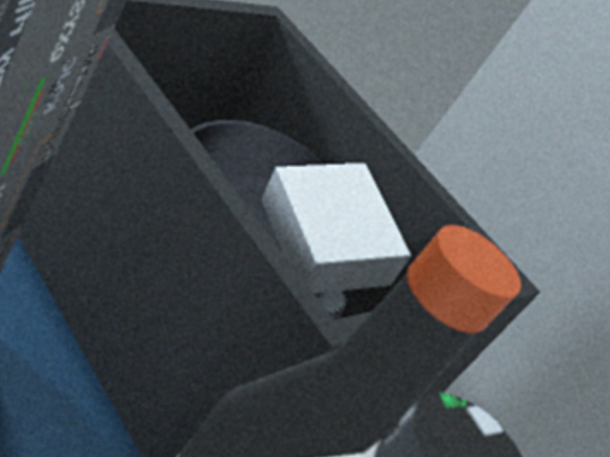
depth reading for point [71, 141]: 57.4 centimeters
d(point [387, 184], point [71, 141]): 21.9 centimeters
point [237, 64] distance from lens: 71.7 centimeters
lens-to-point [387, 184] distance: 64.2 centimeters
